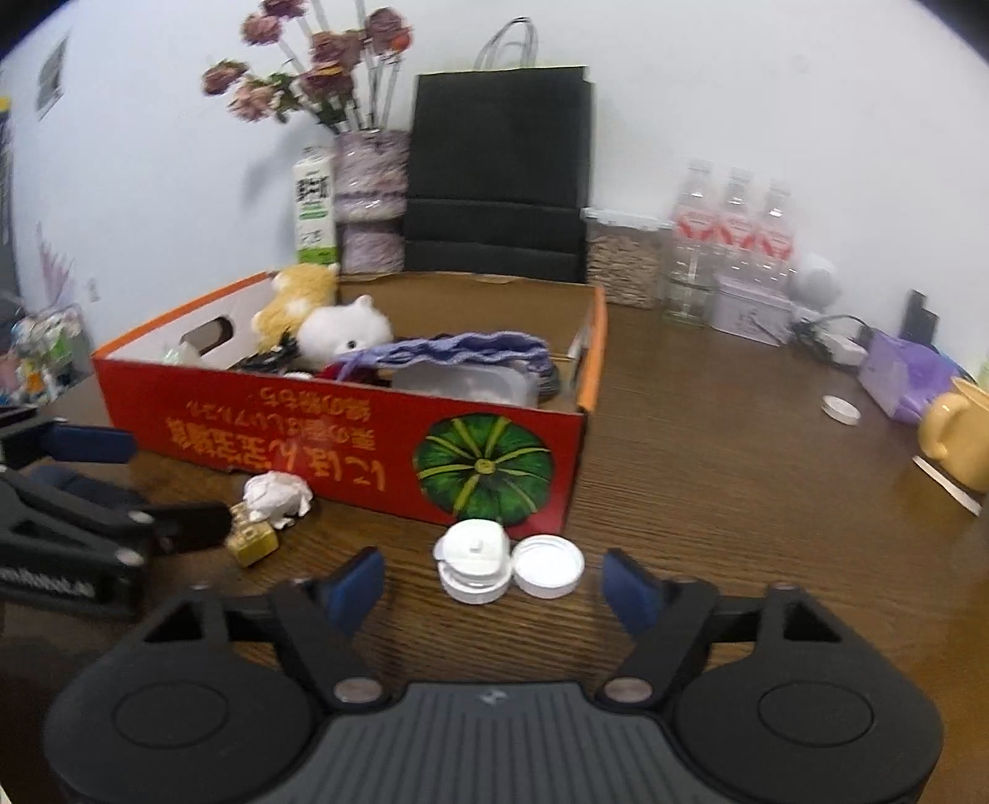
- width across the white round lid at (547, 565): 0.031 m.
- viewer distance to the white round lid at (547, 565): 0.188 m.
